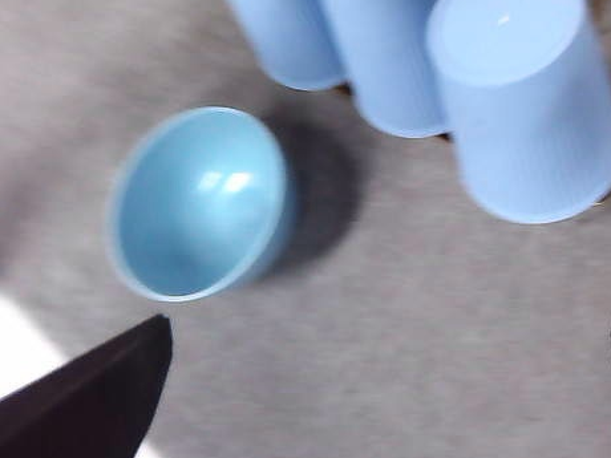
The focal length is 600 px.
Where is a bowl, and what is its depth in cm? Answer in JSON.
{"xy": [198, 203], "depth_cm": 40.8}
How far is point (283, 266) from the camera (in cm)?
38.8
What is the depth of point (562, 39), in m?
0.205
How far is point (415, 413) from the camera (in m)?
0.333
